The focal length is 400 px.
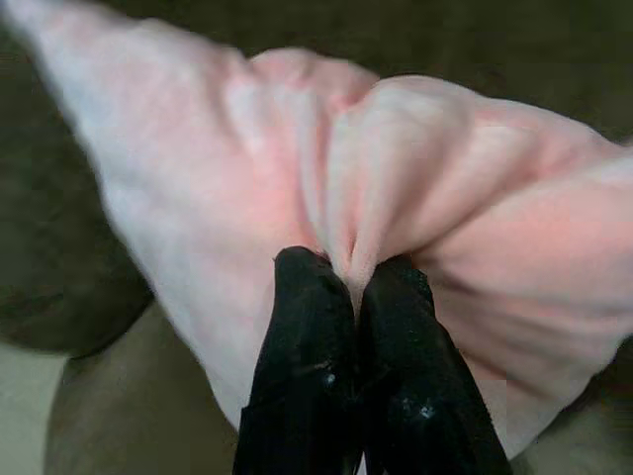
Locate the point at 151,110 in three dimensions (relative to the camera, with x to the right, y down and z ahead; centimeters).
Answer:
(-5.9, -4.4, 14.4)

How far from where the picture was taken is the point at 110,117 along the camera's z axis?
0.509 feet

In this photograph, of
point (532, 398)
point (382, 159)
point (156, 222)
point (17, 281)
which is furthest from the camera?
point (17, 281)

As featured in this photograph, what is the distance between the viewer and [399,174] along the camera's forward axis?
0.09 meters

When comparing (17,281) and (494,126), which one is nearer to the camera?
(494,126)

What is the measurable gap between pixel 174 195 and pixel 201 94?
38 millimetres

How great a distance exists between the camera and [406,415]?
57 mm

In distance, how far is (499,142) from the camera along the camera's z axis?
0.10 metres

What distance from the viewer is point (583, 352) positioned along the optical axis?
105 mm

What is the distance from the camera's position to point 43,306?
0.49m

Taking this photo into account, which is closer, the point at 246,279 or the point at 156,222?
the point at 246,279

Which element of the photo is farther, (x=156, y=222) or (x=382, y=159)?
(x=156, y=222)

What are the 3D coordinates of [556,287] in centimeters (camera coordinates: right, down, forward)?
(5.8, 1.3, 9.7)

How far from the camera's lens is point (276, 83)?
13.8 centimetres

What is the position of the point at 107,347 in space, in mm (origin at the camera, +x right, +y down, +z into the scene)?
(-296, 163, 571)

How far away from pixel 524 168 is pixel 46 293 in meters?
0.55

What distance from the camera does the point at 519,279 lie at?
0.10 meters

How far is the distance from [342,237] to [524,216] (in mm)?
46

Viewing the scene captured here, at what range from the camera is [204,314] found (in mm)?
138

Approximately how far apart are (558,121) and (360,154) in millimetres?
58

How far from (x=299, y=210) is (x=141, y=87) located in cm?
9.0

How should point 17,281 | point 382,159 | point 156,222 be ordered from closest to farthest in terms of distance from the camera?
point 382,159
point 156,222
point 17,281

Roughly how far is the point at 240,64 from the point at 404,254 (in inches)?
4.22
